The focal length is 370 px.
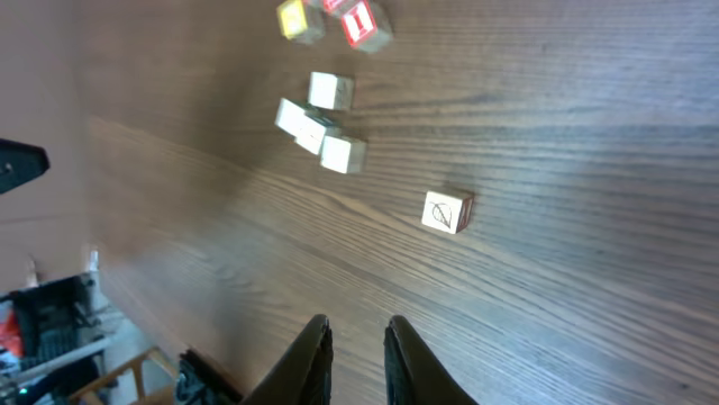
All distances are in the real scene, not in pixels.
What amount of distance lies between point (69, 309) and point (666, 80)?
3856mm

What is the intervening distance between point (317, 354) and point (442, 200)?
233 mm

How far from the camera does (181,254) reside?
609mm

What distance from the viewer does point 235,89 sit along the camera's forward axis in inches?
18.34

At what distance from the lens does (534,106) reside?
10.64 inches

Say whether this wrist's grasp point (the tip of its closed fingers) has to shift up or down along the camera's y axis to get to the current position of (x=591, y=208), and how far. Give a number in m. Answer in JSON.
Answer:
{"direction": "up", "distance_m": 0.029}

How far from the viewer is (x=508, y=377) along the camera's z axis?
0.31 metres

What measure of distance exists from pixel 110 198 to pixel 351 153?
2.113 ft

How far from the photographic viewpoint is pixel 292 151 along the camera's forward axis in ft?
1.38

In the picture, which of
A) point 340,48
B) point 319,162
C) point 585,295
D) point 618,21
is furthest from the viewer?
point 319,162

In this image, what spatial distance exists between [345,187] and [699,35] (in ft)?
0.94

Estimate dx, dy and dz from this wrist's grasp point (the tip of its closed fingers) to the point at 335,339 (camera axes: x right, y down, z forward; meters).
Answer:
(-0.025, 0.128, 0.334)

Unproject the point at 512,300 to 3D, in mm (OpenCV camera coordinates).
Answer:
(130, 83, 301)

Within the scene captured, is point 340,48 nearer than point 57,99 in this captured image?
Yes

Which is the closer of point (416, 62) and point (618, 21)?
point (618, 21)

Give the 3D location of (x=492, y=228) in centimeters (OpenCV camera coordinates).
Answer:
(11.3, 2.3, 30.2)

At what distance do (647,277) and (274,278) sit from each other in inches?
15.17

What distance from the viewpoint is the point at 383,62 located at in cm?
33.8

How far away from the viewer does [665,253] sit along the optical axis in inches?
9.37

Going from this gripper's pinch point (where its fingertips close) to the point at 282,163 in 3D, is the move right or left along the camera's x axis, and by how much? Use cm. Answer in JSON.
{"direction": "left", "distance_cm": 8.8}

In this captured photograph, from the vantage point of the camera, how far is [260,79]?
1.428ft

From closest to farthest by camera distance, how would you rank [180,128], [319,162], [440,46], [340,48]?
[440,46]
[340,48]
[319,162]
[180,128]

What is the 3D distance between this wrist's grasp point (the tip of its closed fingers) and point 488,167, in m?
0.24

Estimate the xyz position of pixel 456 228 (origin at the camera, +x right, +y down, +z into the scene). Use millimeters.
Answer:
(80, 22, 290)

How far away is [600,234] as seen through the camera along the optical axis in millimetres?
258

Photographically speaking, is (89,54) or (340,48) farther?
(89,54)

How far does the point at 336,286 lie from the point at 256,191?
0.530 ft
